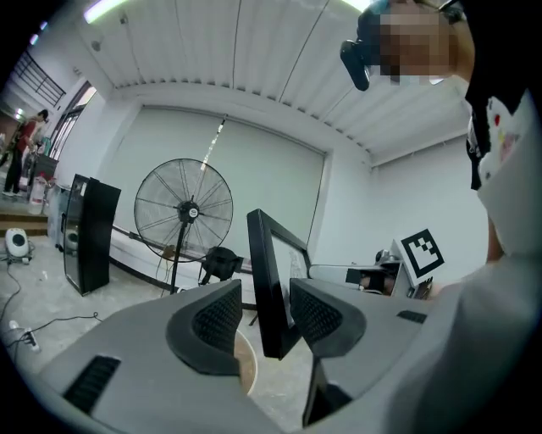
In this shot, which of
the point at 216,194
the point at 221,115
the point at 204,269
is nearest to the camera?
the point at 216,194

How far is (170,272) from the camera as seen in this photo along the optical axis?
1.240m

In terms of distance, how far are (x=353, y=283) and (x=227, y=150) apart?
6.515 ft

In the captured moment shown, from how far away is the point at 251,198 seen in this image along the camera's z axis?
5.612 ft

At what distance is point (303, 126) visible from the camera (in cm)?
163.5

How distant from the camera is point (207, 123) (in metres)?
1.605

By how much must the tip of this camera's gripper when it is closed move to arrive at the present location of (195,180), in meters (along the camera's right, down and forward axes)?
(-0.565, -0.330, 0.757)

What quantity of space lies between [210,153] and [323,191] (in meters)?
1.765

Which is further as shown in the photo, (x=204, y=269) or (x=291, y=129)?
(x=291, y=129)

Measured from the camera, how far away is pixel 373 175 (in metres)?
2.014

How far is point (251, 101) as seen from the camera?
1.489m

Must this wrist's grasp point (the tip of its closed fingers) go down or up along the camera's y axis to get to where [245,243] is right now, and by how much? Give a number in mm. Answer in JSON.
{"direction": "down", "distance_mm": 295}

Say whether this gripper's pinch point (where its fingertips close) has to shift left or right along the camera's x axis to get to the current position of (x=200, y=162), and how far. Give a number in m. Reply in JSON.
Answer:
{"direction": "left", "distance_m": 0.518}

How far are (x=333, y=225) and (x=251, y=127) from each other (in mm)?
1948

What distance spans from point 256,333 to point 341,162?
263.4 cm

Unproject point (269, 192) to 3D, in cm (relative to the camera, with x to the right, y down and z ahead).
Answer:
(0.8, -34.7, 176.9)

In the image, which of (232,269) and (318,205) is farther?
(318,205)

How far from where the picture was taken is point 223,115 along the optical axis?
1.636 meters

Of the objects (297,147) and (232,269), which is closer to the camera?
(232,269)

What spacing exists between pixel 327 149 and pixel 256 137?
1.205 meters

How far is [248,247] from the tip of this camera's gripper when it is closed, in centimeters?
162.3

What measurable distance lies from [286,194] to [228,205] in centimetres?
102.7

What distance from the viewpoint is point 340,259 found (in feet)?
5.729

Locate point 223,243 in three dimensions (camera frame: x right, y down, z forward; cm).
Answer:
(-59.2, 34.4, 160.5)

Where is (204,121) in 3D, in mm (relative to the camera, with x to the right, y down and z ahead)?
(-1010, -1503, 1597)

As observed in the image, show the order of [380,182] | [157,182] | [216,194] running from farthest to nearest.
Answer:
[380,182] > [216,194] > [157,182]

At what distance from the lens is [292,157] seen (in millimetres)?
1873
